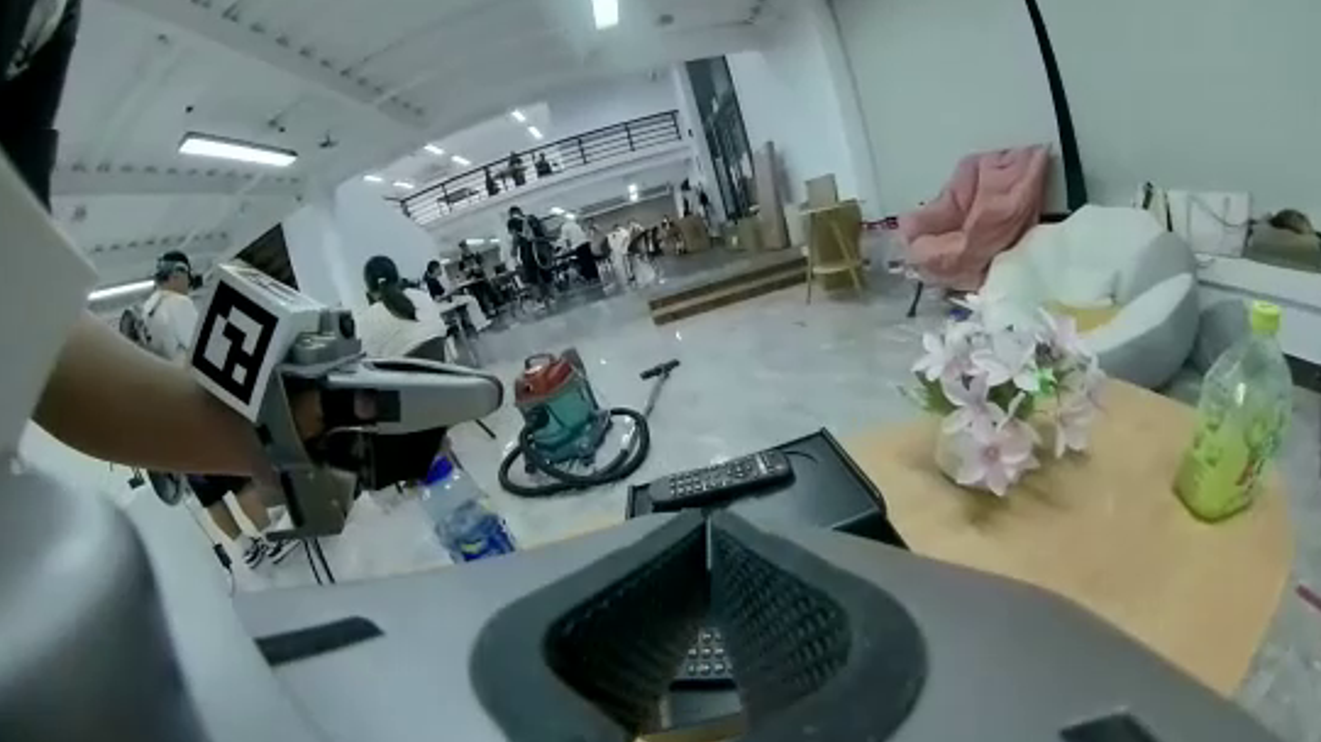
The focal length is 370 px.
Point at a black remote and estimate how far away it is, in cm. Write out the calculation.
Location: (704, 486)
Opposite edges: (650, 499), (790, 464)
Apparent size = sqrt((790 - 650)^2 + (499 - 464)^2) = 144 px
Real size: about 15.2 cm
Depth = focal length * real size / apparent size = 370 * 15.2 / 144 = 39.1 cm
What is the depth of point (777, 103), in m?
3.647
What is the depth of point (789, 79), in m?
3.238
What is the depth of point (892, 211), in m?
2.819
